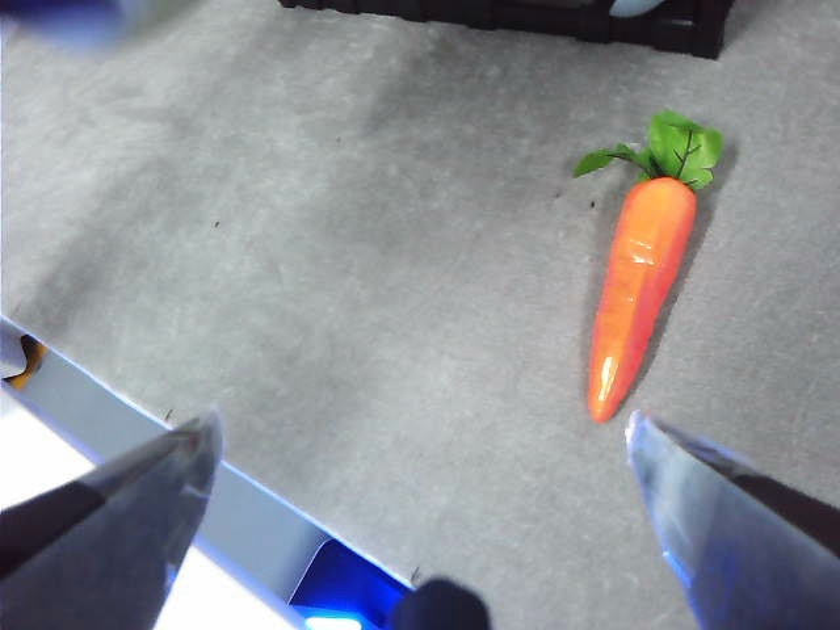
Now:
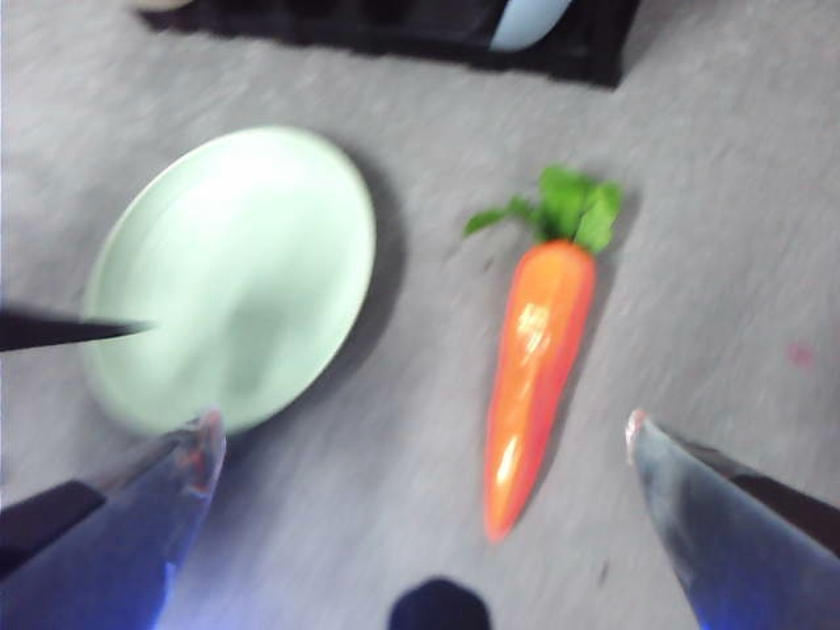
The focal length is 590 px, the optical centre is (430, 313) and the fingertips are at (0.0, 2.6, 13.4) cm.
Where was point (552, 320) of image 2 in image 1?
[656, 243]
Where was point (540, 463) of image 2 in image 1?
[639, 365]
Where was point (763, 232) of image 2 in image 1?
out of view
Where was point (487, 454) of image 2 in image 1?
[591, 357]
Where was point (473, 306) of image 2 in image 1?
[577, 238]
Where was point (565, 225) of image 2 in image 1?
[670, 163]
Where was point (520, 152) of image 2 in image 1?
[625, 110]
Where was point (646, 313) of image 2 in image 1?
[741, 245]
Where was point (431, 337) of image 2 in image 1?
[537, 264]
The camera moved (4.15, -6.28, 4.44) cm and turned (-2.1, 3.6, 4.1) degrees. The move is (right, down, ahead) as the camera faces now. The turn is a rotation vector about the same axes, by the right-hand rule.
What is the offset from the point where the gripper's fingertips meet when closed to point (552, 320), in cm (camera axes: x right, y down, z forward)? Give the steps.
In image 1: (656, 243)
Lens distortion: small
With the camera's turn undone = (656, 243) rotated by (2.1, -3.6, -4.1) degrees = (609, 208)
Disparity in y = 208 - 320 = -112 px
Pixels from centre = 208 - 313 = -105 px
Depth = (focal length * move down - pixels from centre * move ahead) / disparity = (590 * (-6.28) - (-105) * 4.44) / (-112) = (-3705.2 - (-466.2)) / (-112) = -3239 / (-112) = 28.9 cm
Right of the camera = (x - centre x) * depth / focal length = (552 - 430) * 28.9 / 590 = 6.0 cm
Down from the camera = (y - centre y) * depth / focal length = (320 - 313) * 28.9 / 590 = 0.3 cm
Offset = (right, down, depth) - fingertips = (6.0, 0.3, 28.9) - (0.0, 2.6, 13.4) = (6.0, -2.3, 15.5) cm
Is that point where the fingertips would close? no
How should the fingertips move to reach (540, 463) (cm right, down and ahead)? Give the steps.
In image 1: (639, 365)
Lens distortion: small
With the camera's turn undone = (639, 365) rotated by (2.1, -3.6, -4.1) degrees = (600, 329)
Disparity in y = 329 - 463 = -134 px
Pixels from centre = 329 - 313 = 16 px
Depth = (focal length * move down - pixels from centre * move ahead) / disparity = (590 * (-6.28) - 16 * 4.44) / (-134) = (-3705.2 - 71.04) / (-134) = -3776.24 / (-134) = 28.2 cm
Right of the camera = (x - centre x) * depth / focal length = (540 - 430) * 28.2 / 590 = 5.3 cm
Down from the camera = (y - centre y) * depth / focal length = (463 - 313) * 28.2 / 590 = 7.2 cm
Offset = (right, down, depth) - fingertips = (5.3, 7.2, 28.2) - (0.0, 2.6, 13.4) = (5.3, 4.6, 14.8) cm
Is that point where the fingertips would close? no
